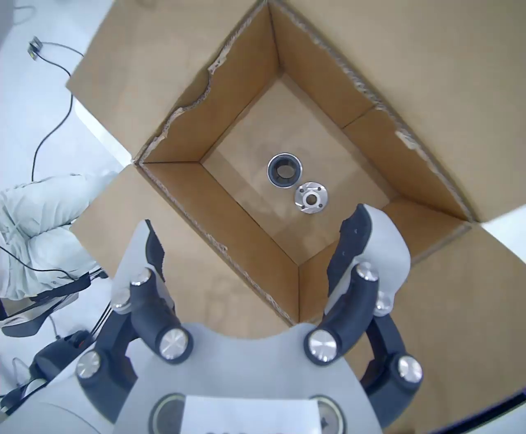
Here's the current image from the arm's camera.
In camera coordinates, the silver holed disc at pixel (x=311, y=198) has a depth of 35 centimeters.
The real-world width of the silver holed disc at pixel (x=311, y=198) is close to 6 centimeters.
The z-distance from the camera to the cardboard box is 22 centimeters.
